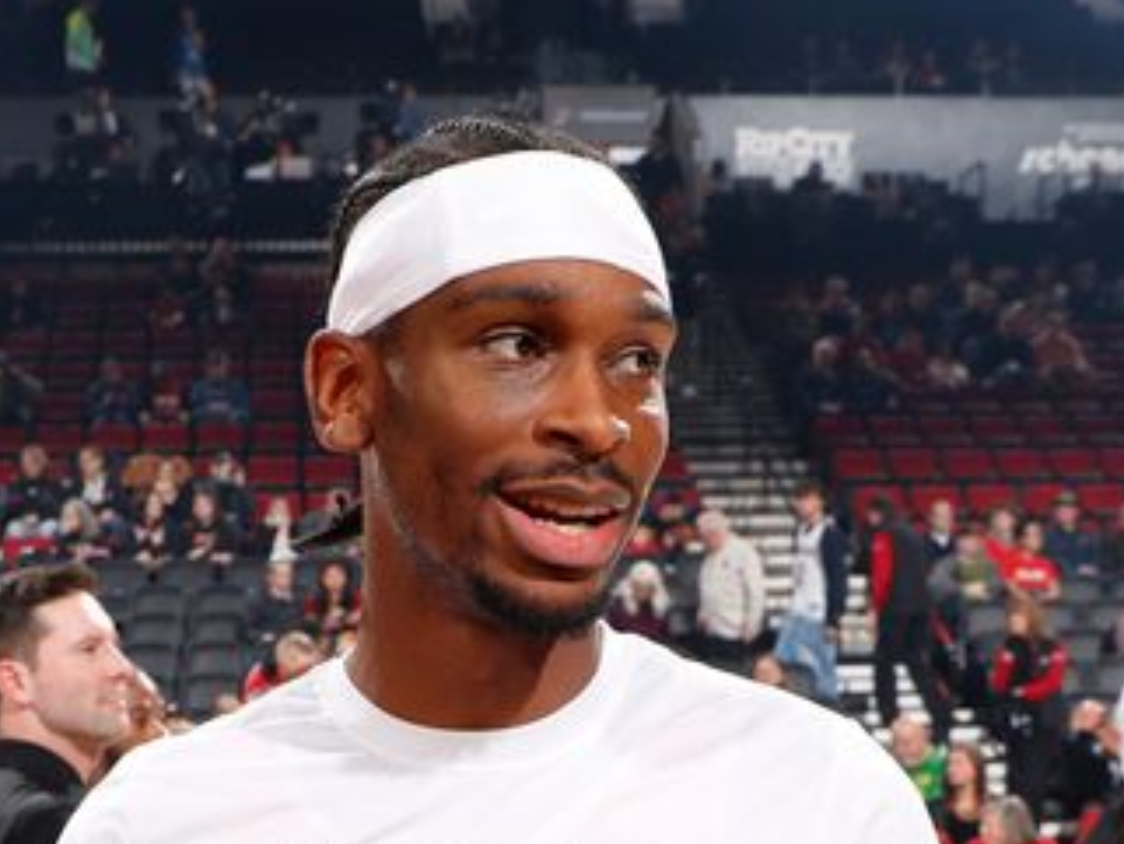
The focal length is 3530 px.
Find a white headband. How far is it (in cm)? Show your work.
Location: (488, 232)
Edges: (337, 267), (635, 201)
Apparent size = sqrt((635 - 337)^2 + (267 - 201)^2) = 305 px
True size ≈ 14.6 cm
Depth = focal length * true size / apparent size = 3530 * 14.6 / 305 = 169.0 cm
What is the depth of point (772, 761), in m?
1.67
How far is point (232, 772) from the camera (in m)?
1.71
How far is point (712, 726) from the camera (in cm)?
169.4
